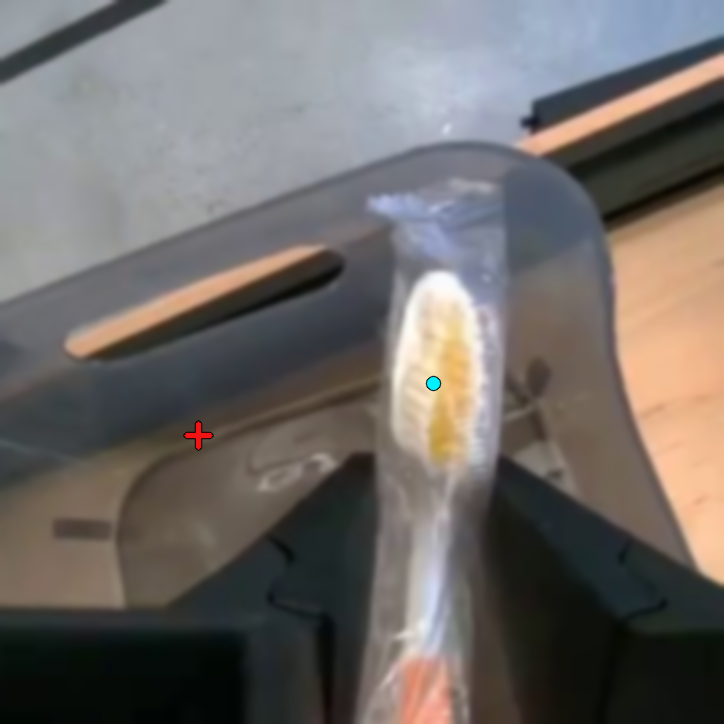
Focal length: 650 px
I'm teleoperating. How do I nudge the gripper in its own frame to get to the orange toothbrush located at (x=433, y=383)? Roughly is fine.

Right by 0 centimeters, up by 2 centimeters, forward by 0 centimeters

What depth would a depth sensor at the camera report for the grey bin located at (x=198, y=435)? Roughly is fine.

18 centimeters

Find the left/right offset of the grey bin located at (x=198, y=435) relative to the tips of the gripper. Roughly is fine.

Left by 6 centimeters

